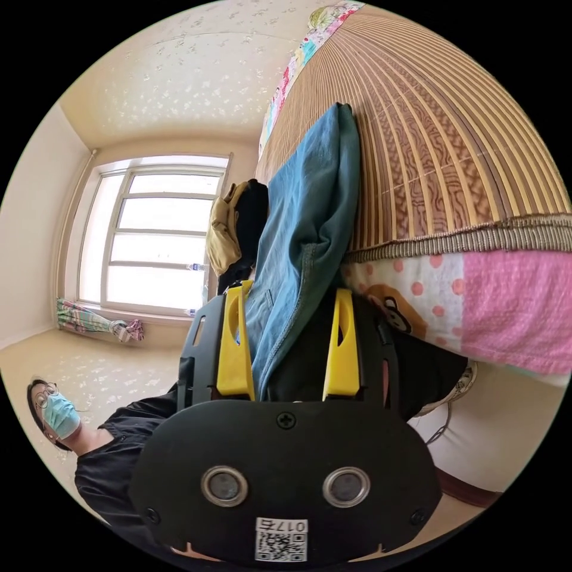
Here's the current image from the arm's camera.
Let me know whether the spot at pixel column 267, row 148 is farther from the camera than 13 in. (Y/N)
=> Y.
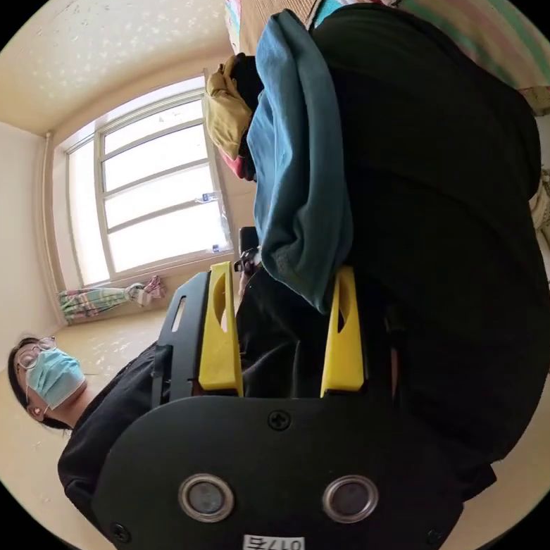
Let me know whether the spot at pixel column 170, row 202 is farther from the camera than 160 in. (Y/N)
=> N.
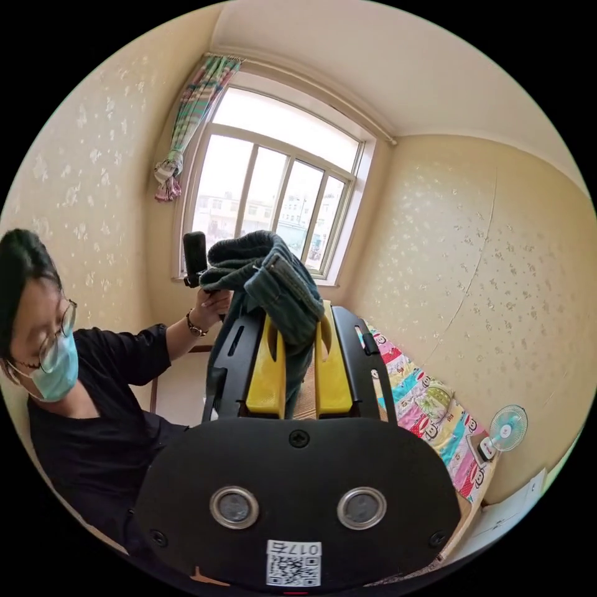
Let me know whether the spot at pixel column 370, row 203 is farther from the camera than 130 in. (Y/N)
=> N.
